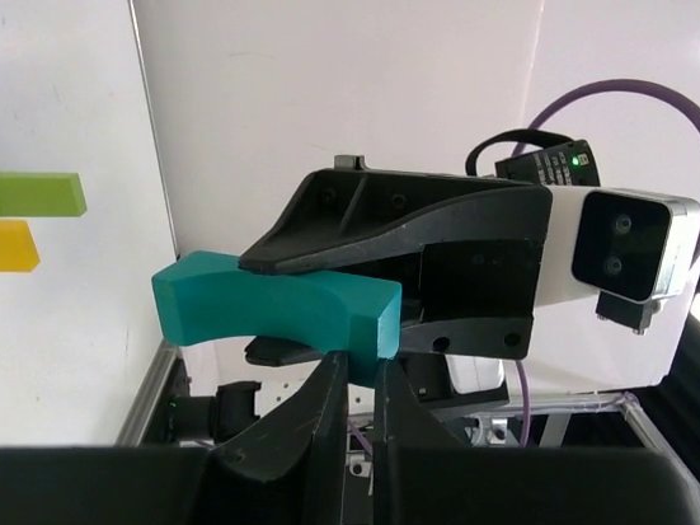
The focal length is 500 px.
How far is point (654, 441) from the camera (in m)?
1.038
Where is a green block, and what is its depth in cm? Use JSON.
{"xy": [208, 299], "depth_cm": 15.5}
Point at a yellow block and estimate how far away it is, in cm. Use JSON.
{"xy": [5, 244], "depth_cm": 25.4}
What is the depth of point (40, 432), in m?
0.393
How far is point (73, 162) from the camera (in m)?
0.456
